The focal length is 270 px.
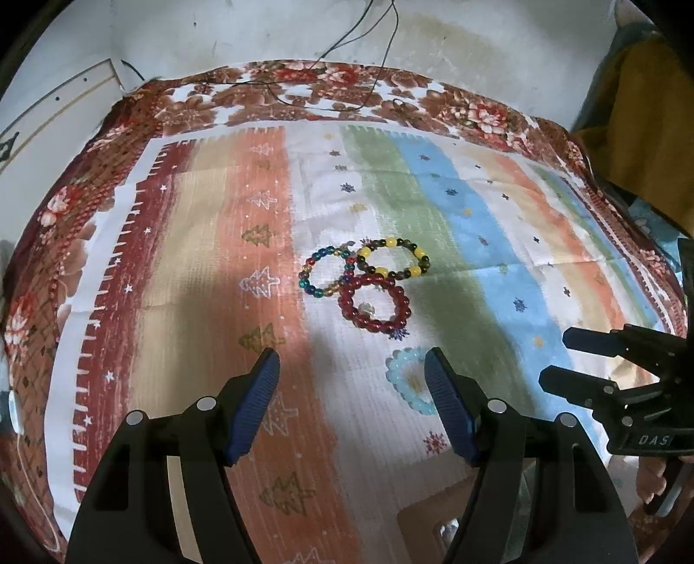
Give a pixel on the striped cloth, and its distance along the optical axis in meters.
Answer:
[195, 243], 0.280 meters

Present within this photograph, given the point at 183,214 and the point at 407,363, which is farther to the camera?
the point at 183,214

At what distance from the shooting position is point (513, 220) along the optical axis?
427 millimetres

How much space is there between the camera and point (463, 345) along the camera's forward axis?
266 millimetres

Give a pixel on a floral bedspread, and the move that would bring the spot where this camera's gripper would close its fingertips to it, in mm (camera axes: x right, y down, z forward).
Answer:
[304,83], offset (-141, -644, 487)

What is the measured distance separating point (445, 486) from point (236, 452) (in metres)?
0.21

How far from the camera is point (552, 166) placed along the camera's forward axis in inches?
29.64

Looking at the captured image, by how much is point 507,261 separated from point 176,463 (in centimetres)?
47.2

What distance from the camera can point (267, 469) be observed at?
16.5cm

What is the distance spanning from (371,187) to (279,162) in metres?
0.16

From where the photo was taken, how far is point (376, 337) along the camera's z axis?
25.6 centimetres

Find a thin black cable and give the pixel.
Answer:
(386, 54)

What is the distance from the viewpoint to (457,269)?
32.8cm

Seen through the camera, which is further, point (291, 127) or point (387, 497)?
point (291, 127)

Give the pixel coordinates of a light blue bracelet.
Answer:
(408, 382)

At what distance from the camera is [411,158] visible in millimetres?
478

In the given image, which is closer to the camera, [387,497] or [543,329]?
[387,497]

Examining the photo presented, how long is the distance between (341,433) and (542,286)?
36.2 centimetres

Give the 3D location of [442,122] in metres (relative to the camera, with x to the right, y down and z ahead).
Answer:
(0.276, -0.499, 0.667)

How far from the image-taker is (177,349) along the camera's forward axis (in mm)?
207

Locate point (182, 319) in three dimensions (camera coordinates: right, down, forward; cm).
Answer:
(-16.8, 3.2, 22.5)
